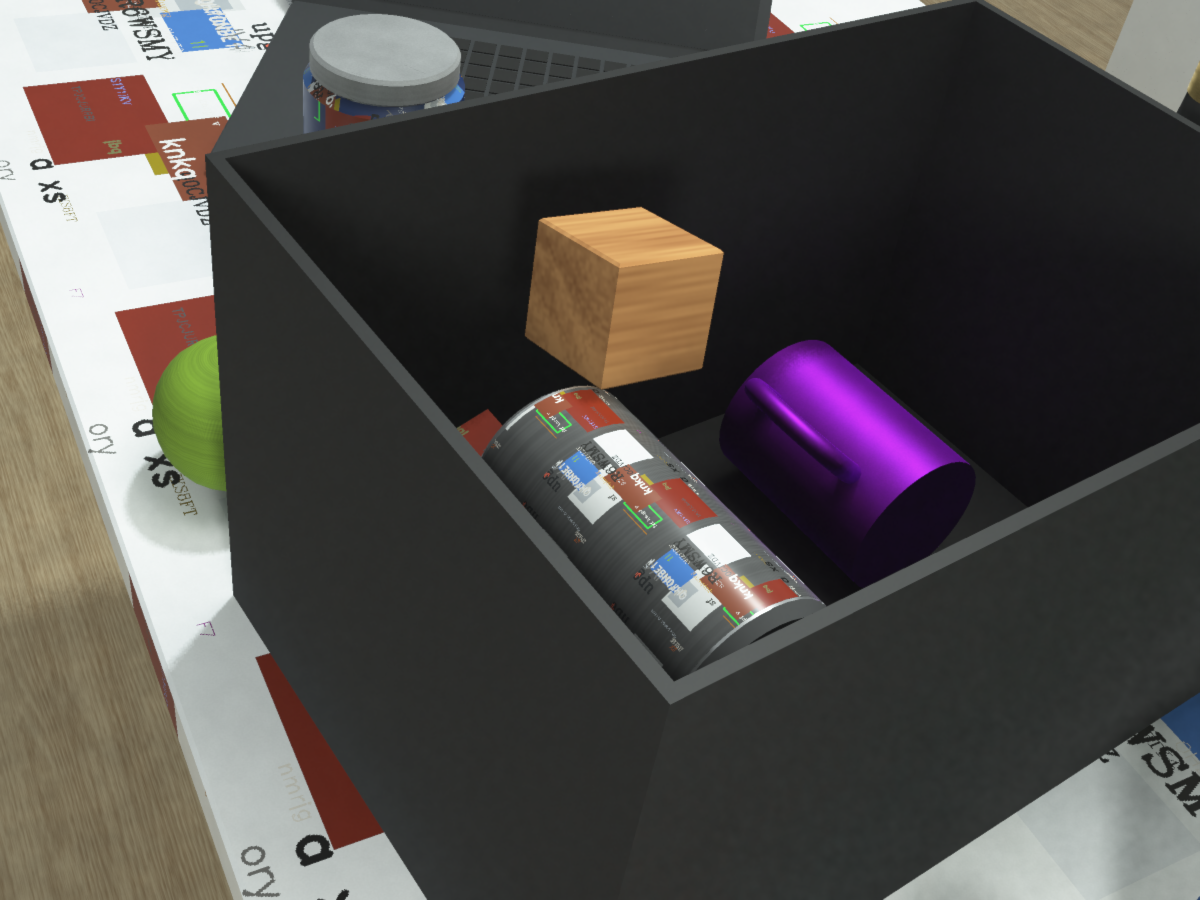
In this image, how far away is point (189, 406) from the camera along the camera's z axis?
61.0cm

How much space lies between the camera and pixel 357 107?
0.714m

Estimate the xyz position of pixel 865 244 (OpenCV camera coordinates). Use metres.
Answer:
(0.138, -0.107, 0.721)

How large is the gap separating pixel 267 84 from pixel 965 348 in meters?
0.493

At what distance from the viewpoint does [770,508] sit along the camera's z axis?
69.2cm

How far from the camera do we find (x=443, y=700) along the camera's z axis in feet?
1.432

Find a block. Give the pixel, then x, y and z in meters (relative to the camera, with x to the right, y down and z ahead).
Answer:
(622,295), at (0.008, -0.053, 0.472)

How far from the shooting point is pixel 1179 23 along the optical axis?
2.538m

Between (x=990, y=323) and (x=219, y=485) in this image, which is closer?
(x=219, y=485)

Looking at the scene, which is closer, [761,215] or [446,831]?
[446,831]

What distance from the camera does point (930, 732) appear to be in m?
0.444

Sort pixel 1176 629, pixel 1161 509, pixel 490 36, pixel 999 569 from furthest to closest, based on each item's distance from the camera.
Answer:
1. pixel 490 36
2. pixel 1176 629
3. pixel 1161 509
4. pixel 999 569

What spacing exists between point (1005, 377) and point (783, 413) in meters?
0.160

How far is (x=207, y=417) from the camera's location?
60.8 centimetres

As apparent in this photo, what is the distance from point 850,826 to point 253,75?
0.678 meters

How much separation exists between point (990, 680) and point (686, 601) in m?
0.108

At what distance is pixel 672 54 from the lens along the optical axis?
1.026 metres

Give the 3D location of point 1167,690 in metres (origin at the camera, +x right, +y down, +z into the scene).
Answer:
(0.246, 0.104, 0.602)
